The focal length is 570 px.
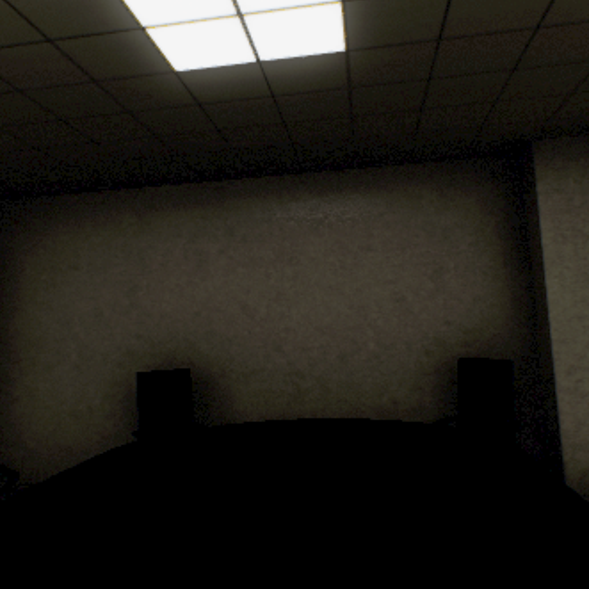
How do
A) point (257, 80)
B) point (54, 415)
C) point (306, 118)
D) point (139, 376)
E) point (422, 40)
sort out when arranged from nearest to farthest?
point (422, 40) → point (257, 80) → point (306, 118) → point (139, 376) → point (54, 415)

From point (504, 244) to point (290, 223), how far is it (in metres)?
1.99

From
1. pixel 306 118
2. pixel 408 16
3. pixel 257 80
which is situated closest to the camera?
pixel 408 16

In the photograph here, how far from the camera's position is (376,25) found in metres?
2.89

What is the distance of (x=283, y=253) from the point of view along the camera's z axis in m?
5.56

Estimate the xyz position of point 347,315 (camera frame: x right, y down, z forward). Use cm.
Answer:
(50, 19, 545)

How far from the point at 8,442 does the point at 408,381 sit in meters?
4.08

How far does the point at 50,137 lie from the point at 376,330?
3260 millimetres

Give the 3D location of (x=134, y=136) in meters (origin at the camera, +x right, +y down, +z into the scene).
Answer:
(-1.24, -1.22, 4.27)

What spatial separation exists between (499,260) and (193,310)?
2.94 meters

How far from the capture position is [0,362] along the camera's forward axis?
19.2ft

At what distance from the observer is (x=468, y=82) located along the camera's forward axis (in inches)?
144

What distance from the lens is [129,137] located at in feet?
14.1

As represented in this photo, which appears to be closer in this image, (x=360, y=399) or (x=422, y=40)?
(x=422, y=40)

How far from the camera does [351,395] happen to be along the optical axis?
17.7 ft

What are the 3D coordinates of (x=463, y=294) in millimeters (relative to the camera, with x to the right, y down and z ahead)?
(1546, -11, 5330)

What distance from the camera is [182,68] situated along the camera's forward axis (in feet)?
10.6

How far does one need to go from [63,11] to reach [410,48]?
1.83 meters

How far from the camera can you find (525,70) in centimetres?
353

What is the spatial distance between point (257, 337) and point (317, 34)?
3191mm

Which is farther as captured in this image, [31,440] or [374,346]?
[31,440]

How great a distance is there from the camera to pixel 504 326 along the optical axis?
5.27m
